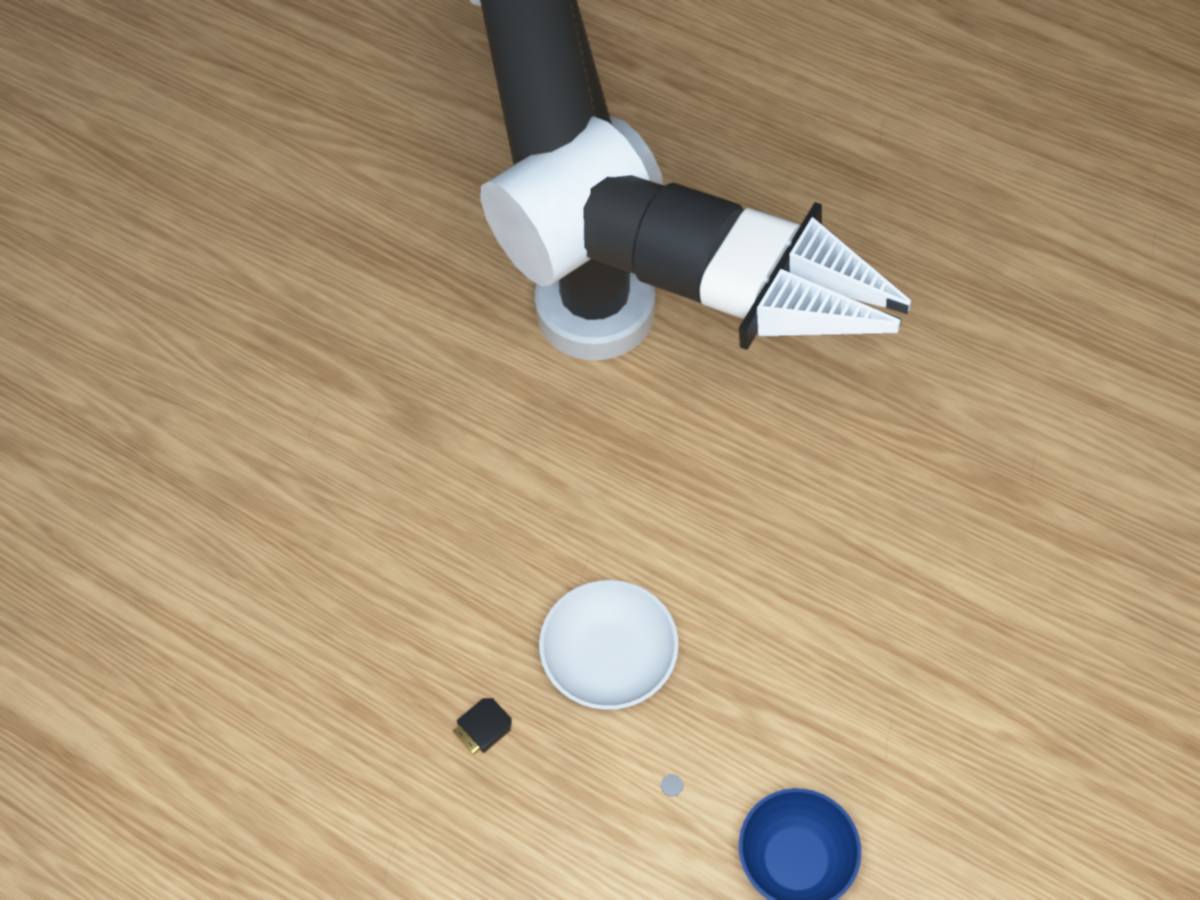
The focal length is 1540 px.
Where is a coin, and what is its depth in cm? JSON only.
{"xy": [672, 785], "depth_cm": 121.7}
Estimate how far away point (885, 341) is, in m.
1.425
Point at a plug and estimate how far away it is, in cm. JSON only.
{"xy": [482, 726], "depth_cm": 123.6}
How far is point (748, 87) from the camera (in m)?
1.586
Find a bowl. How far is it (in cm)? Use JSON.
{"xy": [799, 846], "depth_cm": 118.9}
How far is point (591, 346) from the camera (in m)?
1.398
